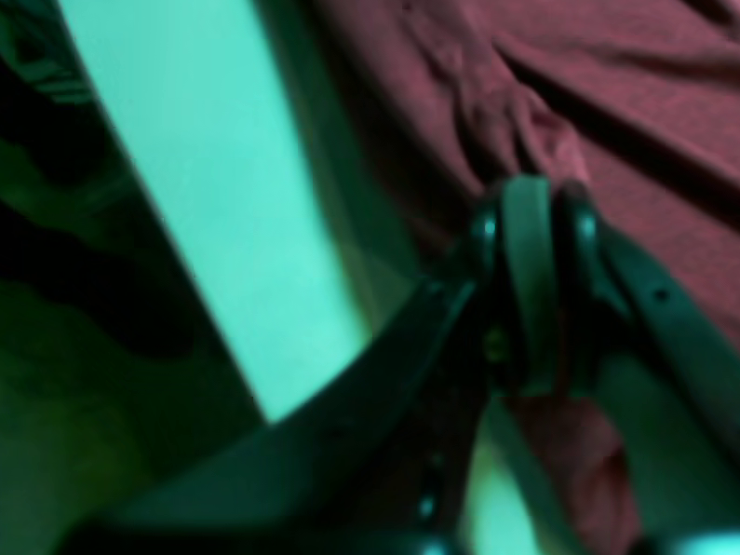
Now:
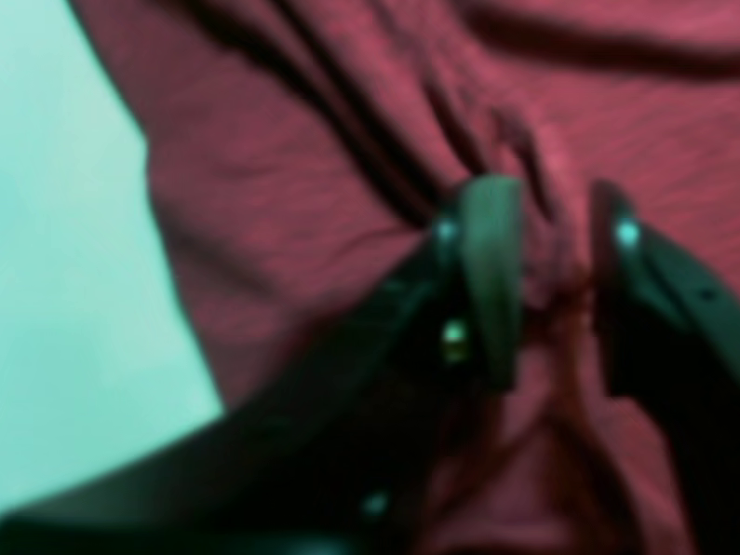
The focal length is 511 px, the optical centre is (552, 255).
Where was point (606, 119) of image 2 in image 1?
out of view
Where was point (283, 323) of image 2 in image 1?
hidden
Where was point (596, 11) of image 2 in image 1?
out of view
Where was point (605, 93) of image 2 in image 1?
out of view
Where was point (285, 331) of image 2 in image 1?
hidden
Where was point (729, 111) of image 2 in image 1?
out of view
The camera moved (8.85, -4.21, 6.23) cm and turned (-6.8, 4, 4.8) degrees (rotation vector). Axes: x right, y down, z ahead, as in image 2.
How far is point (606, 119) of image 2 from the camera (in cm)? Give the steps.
Same point in image 1: out of view, so can't triangulate
Estimated depth ≈ 16.6 cm
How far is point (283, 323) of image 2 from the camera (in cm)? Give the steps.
Same point in image 1: hidden, so can't triangulate
Estimated depth ≈ 12.8 cm
